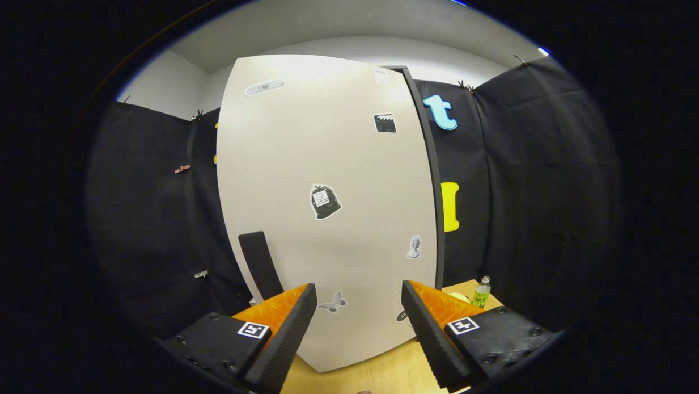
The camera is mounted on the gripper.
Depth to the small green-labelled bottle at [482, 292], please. 45.0 centimetres
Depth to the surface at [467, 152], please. 92.3 centimetres
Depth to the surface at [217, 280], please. 75.7 centimetres
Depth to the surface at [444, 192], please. 93.9 centimetres
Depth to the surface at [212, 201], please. 76.7 centimetres
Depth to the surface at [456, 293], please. 60.9 centimetres
